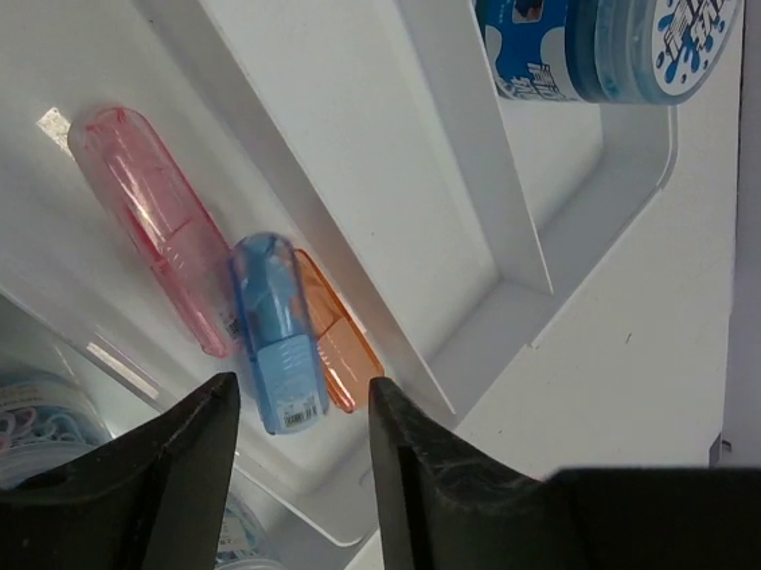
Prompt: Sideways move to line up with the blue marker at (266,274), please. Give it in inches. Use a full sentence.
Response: In the left-right direction, the blue marker at (266,274) is displaced from the claw by 0.5 inches left.

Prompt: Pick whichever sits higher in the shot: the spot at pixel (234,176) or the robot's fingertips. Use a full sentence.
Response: In the shot, the spot at pixel (234,176) appears higher than the robot's fingertips.

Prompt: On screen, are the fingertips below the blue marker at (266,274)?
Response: Yes.

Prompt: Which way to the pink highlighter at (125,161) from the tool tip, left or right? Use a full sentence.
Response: Compared with the jaws, the pink highlighter at (125,161) is off to the left.

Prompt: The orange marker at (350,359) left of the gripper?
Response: No

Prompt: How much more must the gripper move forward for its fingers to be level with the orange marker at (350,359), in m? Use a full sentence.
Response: Along the tool axis, the orange marker at (350,359) sits beyond the tool tip by 0.048 meters.

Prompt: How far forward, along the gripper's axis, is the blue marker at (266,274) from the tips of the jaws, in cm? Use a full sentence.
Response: Ignoring sideways offset, the blue marker at (266,274) is ahead of the fingertips along the tool axis by 4.4 centimeters.

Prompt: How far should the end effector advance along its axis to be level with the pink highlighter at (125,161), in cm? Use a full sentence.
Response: Projected onto the approach axis, the distance from the fingertips to the pink highlighter at (125,161) comes to 5.1 centimeters.

